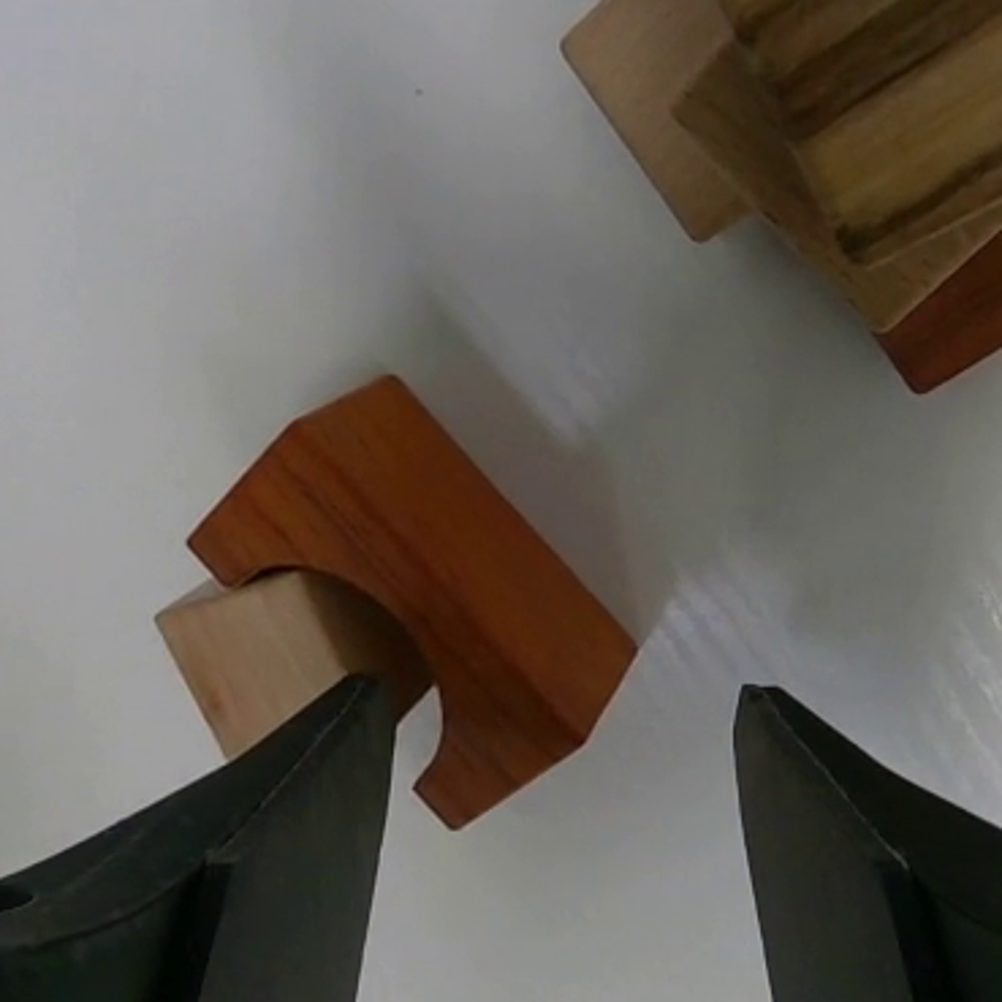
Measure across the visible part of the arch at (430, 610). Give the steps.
True size: about 5.9 cm
Edges: (274, 442), (566, 756)
Size in the image = sqrt((566 - 274)^2 + (756 - 442)^2) = 429 px
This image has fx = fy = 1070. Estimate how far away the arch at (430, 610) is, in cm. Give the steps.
Depth = focal length * true size / size in the image = 1070 * 5.9 / 429 = 14.7 cm
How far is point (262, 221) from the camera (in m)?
0.17
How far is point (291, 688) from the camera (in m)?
0.16
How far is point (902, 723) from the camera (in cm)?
16.3
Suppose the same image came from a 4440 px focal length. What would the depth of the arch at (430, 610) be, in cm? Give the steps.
Depth = focal length * true size / size in the image = 4440 * 5.9 / 429 = 61.1 cm
